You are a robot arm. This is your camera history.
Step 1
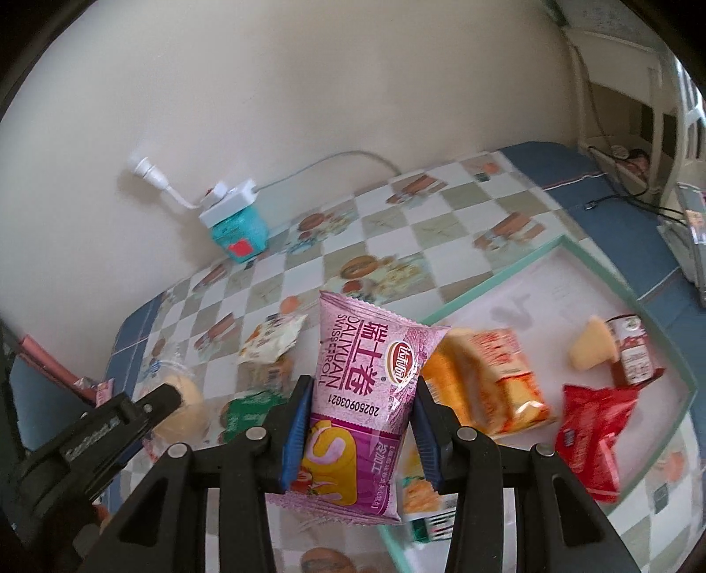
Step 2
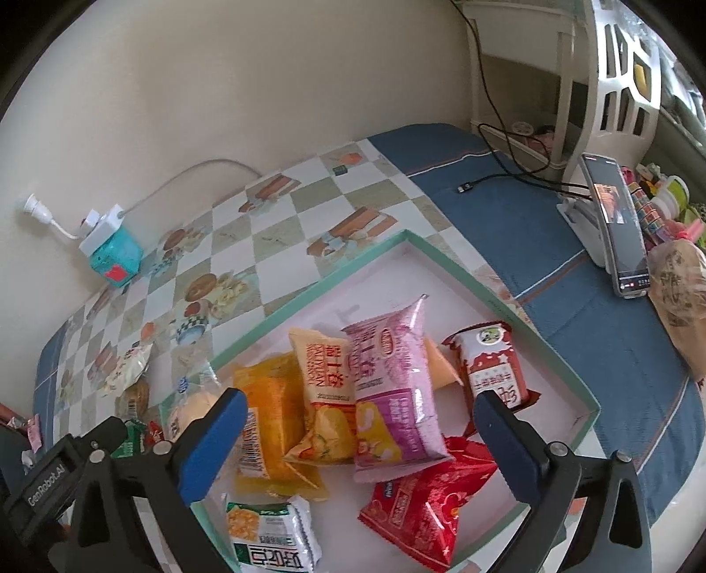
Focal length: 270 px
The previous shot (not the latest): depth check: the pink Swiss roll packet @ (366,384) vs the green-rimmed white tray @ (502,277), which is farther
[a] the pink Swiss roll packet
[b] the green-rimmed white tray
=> b
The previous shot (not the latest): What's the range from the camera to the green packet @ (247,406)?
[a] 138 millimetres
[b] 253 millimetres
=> b
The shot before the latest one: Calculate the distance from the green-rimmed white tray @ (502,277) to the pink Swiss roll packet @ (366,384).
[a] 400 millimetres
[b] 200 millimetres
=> b
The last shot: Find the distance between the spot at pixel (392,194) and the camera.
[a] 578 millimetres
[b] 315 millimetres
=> b
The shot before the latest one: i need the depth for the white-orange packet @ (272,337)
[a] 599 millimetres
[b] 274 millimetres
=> b
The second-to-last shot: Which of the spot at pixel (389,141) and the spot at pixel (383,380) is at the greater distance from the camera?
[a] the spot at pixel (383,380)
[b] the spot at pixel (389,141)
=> b
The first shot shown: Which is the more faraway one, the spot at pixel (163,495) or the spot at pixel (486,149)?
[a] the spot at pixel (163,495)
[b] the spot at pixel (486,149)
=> b
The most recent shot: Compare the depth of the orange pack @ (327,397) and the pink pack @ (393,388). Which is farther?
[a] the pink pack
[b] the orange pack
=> b
